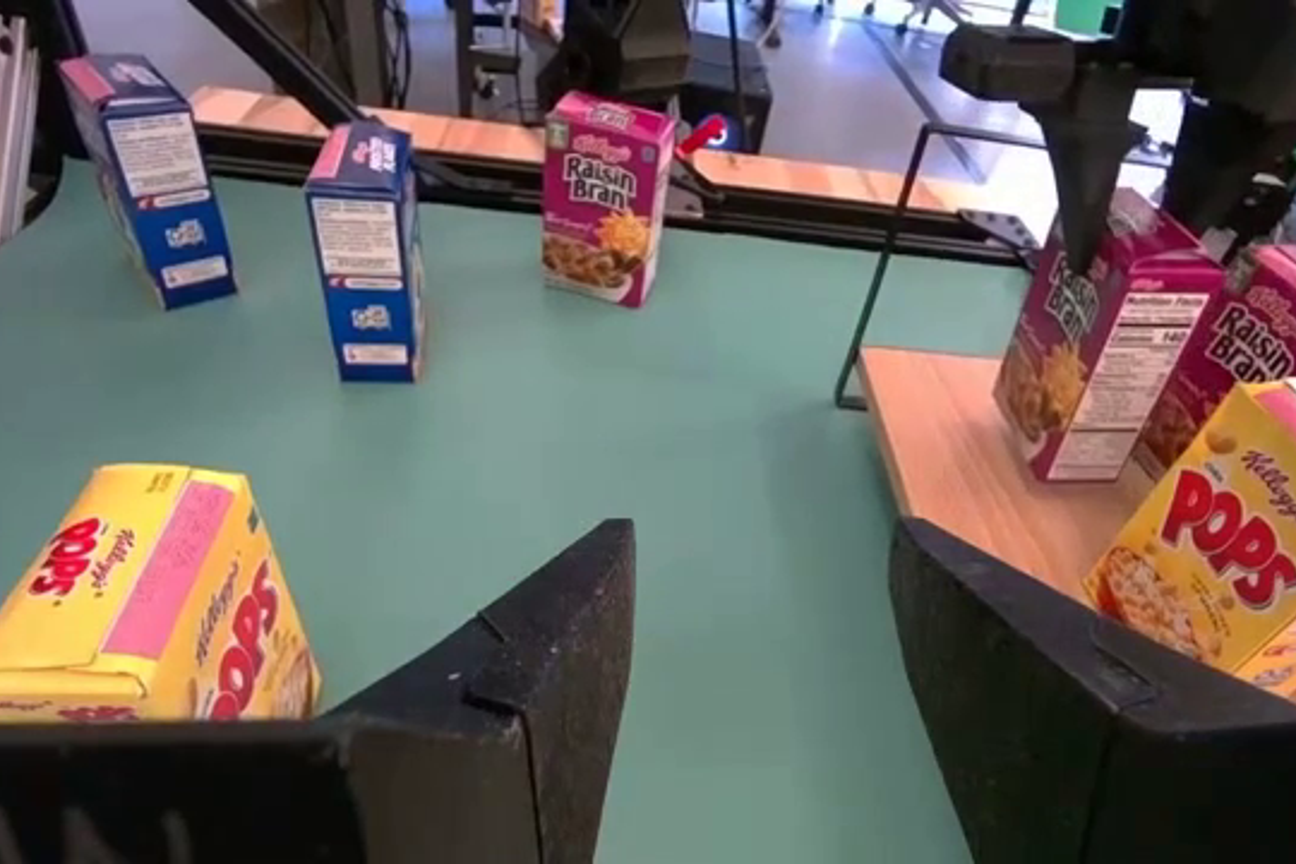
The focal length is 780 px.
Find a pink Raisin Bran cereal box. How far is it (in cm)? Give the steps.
Position in the image: (608, 140)
Edges: (587, 293), (615, 105)
Size in pixels = sqrt((615 - 587)^2 + (293 - 105)^2) = 190 px
Actual size: about 12.6 cm
Depth = focal length * actual size / size in pixels = 780 * 12.6 / 190 = 51.7 cm
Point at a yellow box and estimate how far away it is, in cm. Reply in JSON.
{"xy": [145, 632], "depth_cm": 18.8}
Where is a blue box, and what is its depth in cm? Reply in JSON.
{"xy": [133, 118], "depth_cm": 40.2}
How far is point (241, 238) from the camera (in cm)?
53.6
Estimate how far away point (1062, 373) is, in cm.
36.2
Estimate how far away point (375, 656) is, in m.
0.325
